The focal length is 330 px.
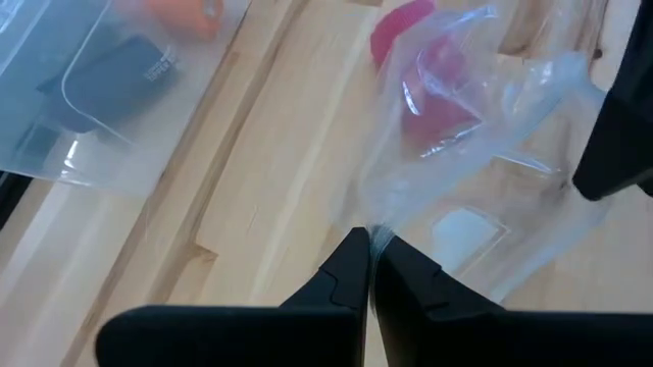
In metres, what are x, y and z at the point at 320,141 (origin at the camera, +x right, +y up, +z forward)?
(-0.007, 0.037, 0.265)

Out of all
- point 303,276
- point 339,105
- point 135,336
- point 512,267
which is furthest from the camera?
point 339,105

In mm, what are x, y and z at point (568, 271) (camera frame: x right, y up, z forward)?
(147, -52, 201)

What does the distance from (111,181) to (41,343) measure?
140 millimetres

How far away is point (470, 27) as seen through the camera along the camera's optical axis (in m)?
0.260

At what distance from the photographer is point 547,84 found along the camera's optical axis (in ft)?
0.778

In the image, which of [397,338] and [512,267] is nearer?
[397,338]

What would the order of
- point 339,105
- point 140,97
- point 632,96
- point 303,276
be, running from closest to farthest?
1. point 632,96
2. point 303,276
3. point 339,105
4. point 140,97

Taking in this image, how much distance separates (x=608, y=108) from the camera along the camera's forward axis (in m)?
0.113

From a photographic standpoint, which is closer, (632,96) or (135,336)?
(135,336)

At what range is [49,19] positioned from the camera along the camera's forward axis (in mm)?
285

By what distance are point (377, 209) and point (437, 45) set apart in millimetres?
131

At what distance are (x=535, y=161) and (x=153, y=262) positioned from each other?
0.973 feet

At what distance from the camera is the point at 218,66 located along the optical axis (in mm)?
312

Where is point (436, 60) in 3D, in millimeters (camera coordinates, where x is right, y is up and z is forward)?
(79, 93, 242)

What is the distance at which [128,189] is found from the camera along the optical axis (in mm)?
292

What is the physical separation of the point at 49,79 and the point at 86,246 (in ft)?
0.491

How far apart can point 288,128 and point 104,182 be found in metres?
0.179

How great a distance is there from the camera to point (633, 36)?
0.102 m

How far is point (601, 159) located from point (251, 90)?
10.08 inches

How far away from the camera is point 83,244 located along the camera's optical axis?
286 millimetres

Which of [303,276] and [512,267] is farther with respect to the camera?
[303,276]

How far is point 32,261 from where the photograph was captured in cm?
29.2
